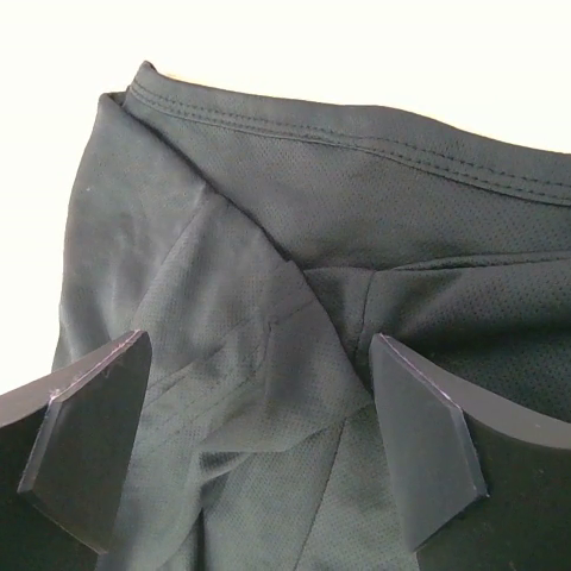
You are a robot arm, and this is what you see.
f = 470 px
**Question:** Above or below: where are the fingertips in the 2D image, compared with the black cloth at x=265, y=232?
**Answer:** below

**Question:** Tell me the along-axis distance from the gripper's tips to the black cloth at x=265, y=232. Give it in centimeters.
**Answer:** 4.7 centimeters

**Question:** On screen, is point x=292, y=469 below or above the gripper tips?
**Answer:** below

